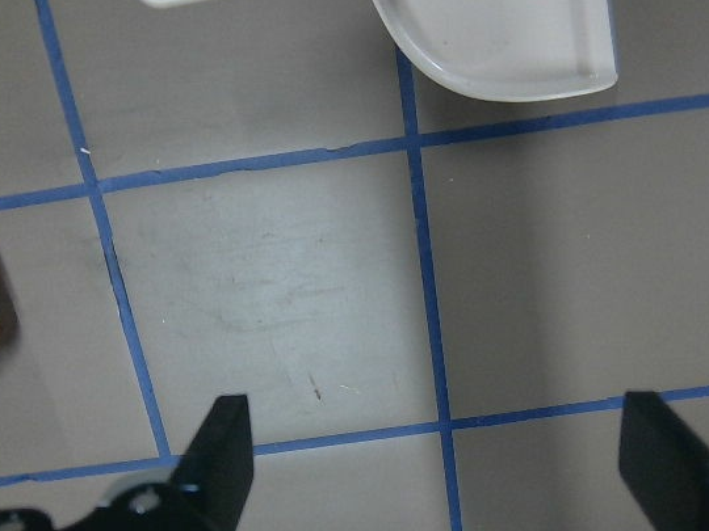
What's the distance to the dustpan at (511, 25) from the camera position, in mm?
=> 412 mm.
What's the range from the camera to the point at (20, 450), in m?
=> 0.494 m.
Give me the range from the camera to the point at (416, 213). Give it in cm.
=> 45.4 cm.
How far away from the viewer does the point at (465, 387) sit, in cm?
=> 47.4 cm.
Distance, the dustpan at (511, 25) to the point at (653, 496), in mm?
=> 363 mm.
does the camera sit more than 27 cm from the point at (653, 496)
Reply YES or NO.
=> NO.
